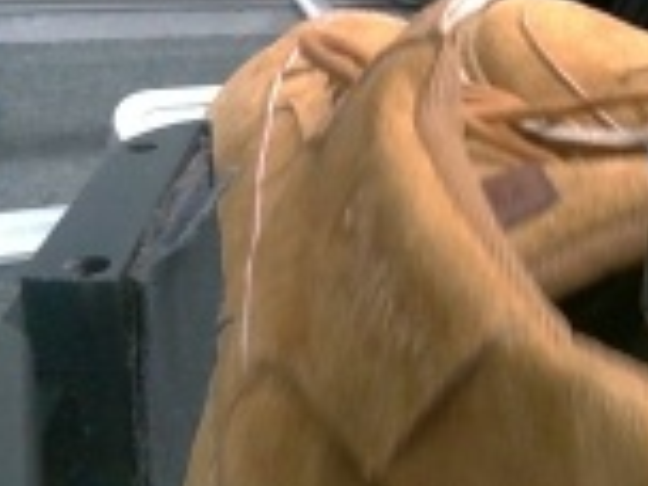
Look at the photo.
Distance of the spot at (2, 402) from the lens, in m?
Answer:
0.07 meters
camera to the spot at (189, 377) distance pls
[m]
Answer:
0.10 meters
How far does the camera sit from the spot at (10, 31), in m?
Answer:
1.63 meters
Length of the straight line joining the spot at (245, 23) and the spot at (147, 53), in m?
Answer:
0.26 meters
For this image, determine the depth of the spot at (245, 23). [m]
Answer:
1.89 meters
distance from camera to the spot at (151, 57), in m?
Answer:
1.71 meters
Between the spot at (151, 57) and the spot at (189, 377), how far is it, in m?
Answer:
1.68 meters
